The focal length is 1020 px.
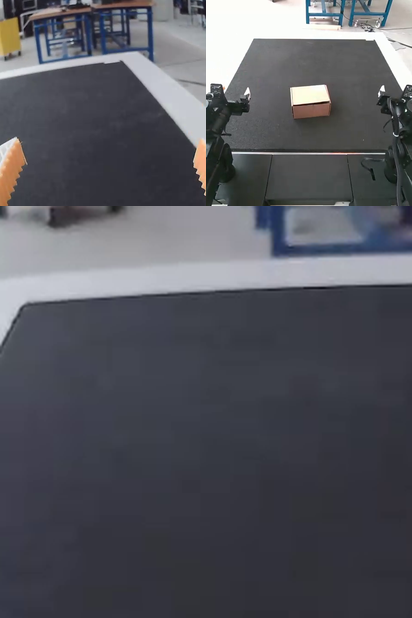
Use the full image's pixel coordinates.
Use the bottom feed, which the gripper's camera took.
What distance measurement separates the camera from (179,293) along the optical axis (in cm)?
95.7

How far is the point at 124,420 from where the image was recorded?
2.258 feet

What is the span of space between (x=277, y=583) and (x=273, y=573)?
0.010 meters

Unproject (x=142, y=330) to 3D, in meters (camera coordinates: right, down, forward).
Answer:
(-0.054, -0.070, 0.864)

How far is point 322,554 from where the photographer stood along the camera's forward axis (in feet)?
1.691

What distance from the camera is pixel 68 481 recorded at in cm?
60.9

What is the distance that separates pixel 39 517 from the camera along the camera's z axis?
1.862ft

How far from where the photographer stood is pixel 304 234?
406.9 centimetres

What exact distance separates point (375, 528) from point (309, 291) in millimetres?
445

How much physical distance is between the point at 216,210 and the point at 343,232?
3.146ft

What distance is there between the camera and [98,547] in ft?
1.756

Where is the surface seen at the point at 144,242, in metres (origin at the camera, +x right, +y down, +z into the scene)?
(-0.271, -0.736, 4.326)

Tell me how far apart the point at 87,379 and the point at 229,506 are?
0.234 metres

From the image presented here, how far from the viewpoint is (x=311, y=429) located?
0.655 metres

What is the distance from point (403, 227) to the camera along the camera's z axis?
4296 millimetres

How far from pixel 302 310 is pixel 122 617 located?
475 mm

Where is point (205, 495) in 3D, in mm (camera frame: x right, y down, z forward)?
(-1, 48, 582)
